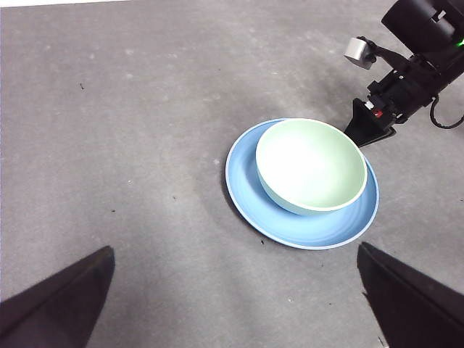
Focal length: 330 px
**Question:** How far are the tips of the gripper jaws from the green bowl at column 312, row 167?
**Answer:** 13.6 inches

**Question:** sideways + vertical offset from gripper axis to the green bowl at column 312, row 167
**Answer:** 4.0 inches to the right, then 3.0 inches down

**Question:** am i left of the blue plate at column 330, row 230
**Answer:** yes

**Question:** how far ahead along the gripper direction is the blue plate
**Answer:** 9.9 inches

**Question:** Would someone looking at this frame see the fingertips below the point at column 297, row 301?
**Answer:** no

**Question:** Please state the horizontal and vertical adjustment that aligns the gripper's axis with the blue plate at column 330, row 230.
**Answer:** 4.5 inches to the right, then 5.3 inches down

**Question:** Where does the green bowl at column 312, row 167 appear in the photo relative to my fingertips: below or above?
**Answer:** above

